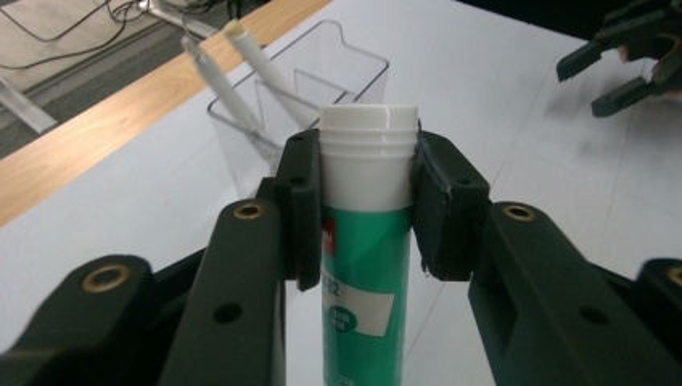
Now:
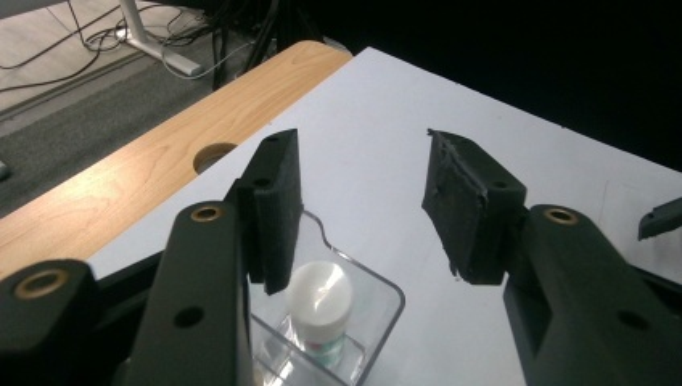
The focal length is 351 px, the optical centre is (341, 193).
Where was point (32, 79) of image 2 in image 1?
[69, 50]
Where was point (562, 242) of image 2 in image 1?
on the gripper
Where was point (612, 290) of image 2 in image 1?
on the gripper
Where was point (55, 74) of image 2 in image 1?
[89, 44]
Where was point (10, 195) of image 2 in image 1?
hidden
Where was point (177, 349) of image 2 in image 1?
on the gripper
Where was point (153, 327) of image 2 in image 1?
on the gripper
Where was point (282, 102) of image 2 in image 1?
[302, 18]
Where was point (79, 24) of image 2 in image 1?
out of view
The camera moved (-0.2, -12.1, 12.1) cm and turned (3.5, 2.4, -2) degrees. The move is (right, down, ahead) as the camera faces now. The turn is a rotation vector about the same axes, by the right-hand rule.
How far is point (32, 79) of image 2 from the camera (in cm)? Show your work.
Match in image 1: (69, 50)
Lens distortion: small
With the camera's turn undone = (69, 50) rotated by (-3.5, -2.4, 2) degrees = (57, 60)
Disparity in x = 57 − 32 = 25 px
Pixels from centre = 57 − 341 = -284 px
Depth = (focal length × move right − pixels from centre × move ahead) / disparity = (351 × (-0.2) − (-284) × 12.1) / 25 = (-70.2 − (-3436.4)) / 25 = 3366.2 / 25 = 134.6 cm
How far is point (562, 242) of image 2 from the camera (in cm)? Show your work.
Match in image 1: it moves with the camera, so can't triangulate
Depth ≈ 7.0 cm
